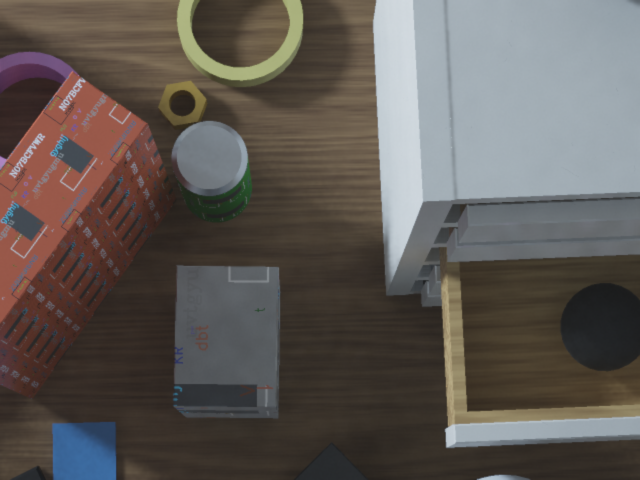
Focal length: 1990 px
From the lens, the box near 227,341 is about one hundred thirty-five centimetres away.
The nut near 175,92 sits one hundred fifty-one centimetres from the camera.
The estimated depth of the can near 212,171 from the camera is one hundred thirty-eight centimetres.
